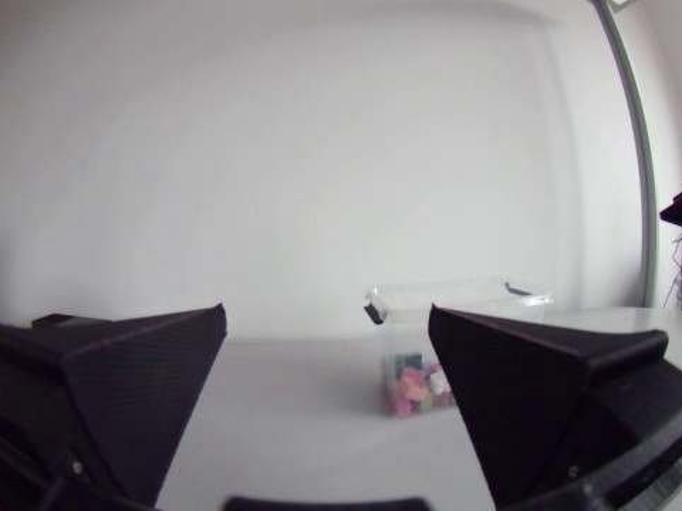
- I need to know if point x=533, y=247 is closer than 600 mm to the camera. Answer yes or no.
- No
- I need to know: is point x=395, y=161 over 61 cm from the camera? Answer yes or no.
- Yes
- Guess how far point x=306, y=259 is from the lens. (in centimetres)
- Its depth is about 80.1 cm.
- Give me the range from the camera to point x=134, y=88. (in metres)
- That's 0.704 m.
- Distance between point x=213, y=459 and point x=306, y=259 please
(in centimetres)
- Just about 54.2 cm.
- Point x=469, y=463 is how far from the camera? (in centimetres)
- Around 31.0 cm.
